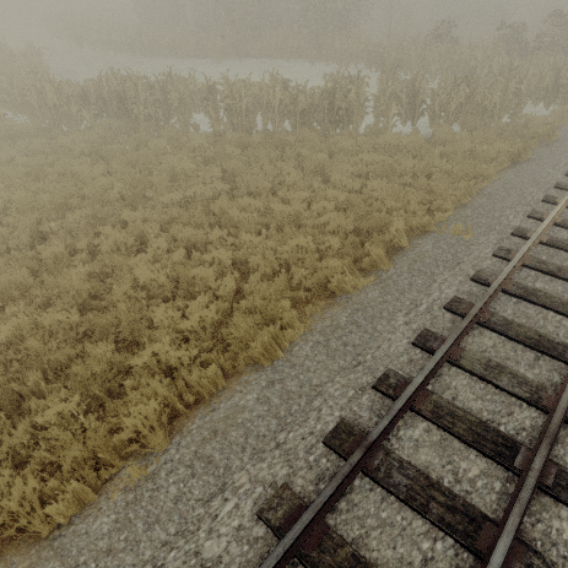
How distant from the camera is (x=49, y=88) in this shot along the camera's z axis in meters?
16.3

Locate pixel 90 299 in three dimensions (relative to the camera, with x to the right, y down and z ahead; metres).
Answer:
(-3.55, 0.33, 7.73)

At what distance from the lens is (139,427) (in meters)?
4.74

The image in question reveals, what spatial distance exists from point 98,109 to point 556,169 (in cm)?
1761

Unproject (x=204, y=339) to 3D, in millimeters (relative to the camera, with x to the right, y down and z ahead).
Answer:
(-1340, 971, 6902)

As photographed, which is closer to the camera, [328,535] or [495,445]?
[328,535]

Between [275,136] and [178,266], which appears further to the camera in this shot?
[275,136]

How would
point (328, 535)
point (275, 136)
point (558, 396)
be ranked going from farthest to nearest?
1. point (275, 136)
2. point (558, 396)
3. point (328, 535)

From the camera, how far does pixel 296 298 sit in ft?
25.1

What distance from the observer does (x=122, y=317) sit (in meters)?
6.72

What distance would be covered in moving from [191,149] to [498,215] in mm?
10250

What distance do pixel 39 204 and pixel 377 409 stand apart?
33.4ft

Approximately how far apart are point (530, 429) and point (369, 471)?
2.06 m

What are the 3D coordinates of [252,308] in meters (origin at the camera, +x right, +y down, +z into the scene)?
(-0.51, 0.43, 6.66)

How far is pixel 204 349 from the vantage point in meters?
6.71

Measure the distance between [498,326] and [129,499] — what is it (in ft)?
17.7

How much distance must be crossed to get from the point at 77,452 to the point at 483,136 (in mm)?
14515

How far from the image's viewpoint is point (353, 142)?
14.2 metres

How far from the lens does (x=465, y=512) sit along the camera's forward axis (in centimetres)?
363

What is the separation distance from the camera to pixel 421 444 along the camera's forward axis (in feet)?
14.1

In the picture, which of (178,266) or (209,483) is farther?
(178,266)

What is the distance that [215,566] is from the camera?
357 centimetres

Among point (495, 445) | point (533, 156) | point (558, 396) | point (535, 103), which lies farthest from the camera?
point (535, 103)
